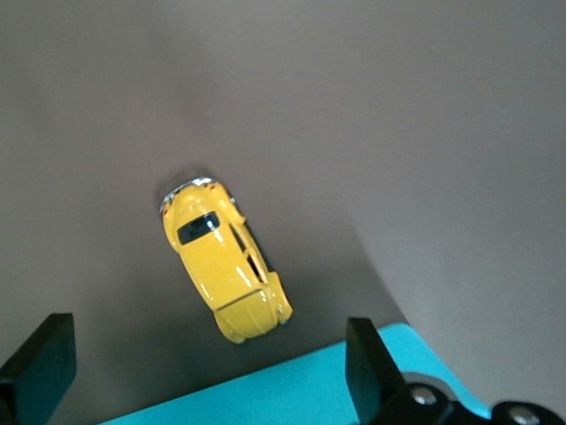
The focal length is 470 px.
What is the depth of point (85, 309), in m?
0.316
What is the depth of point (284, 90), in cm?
29.3
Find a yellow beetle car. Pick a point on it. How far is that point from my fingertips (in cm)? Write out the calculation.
Where the fingertips would meet: pixel (214, 327), depth ≈ 16.4 cm
Yellow beetle car: pixel (235, 281), depth ≈ 28.1 cm
Forward = object depth - fingertip depth = 28.1 - 16.4 = 11.7 cm
Right of the fingertips ≈ 0.5 cm
Down from the fingertips ≈ 1.5 cm
Total distance = sqrt(forward^2 + right^2 + down^2) = sqrt(11.7^2 + 0.5^2 + 1.5^2) = 11.8 cm
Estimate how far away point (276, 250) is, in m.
0.310
